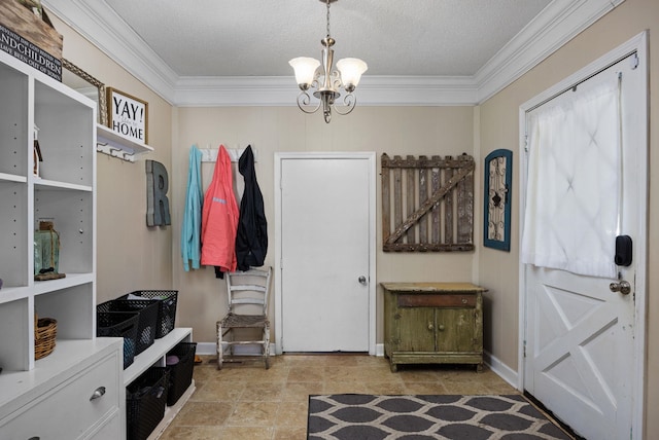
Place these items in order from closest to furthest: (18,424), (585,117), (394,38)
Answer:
(18,424), (585,117), (394,38)

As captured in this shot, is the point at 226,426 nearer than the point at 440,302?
Yes

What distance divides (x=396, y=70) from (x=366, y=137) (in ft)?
2.13

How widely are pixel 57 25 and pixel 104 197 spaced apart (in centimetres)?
100

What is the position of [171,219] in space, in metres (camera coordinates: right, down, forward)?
(-1.48, 0.00, 3.47)

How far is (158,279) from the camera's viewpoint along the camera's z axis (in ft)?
10.5

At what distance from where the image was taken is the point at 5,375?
1.27 meters

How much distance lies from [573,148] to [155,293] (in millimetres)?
2997

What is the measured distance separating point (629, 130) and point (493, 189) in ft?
4.67

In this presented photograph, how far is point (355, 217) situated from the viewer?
11.7ft

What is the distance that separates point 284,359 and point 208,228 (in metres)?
1.40

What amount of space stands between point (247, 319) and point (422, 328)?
5.08 feet

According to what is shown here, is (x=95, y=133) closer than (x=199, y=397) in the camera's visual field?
Yes

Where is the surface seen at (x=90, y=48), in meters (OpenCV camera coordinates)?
(-1.49, -1.07, 2.30)

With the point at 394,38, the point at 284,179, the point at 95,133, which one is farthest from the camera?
the point at 284,179

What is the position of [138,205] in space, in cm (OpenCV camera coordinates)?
(-147, -12, 286)

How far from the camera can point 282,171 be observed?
3.56 m

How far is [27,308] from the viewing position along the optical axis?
132 centimetres

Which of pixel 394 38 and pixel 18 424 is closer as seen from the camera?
pixel 18 424

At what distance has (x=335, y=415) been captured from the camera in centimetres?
246

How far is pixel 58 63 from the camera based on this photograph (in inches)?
60.6

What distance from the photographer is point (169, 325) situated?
103 inches

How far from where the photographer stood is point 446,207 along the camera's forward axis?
3543 mm
